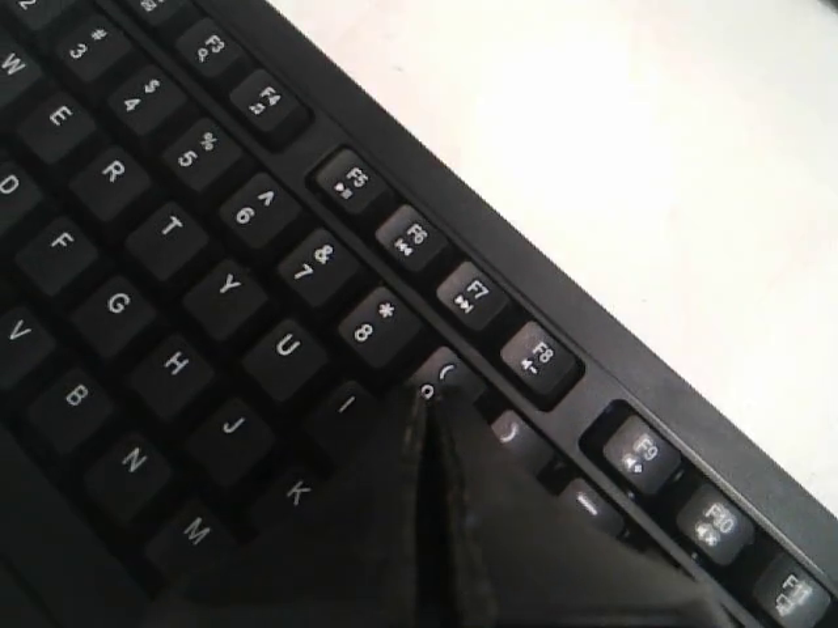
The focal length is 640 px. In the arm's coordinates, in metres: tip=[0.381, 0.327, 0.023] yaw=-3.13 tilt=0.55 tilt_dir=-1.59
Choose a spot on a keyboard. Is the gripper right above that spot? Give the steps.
Keyboard: at (240, 258)
Going straight down, the gripper lands at: (422, 462)
Error right in the image ≈ -0.041 m
Error up in the image ≈ 0.043 m
Image right, in the arm's axes = (cos(yaw), sin(yaw)) = (cos(-3.13), sin(-3.13)) = (-1.000, -0.012)
Image up, in the arm's axes = (-sin(yaw), cos(yaw)) = (0.012, -1.000)
Move = error right · image right + error up · image up = -0.041 · (-1.000, -0.012) + 0.043 · (0.012, -1.000) = (0.042, -0.043) m
Target = tip + move = (0.381, 0.327) + (0.042, -0.043) = (0.423, 0.284) m
Length of the move = √(0.042² + (-0.043)²) = 0.060 m
Lined up (within 0.02 m)? 0.060 ≥ 0.02, so no
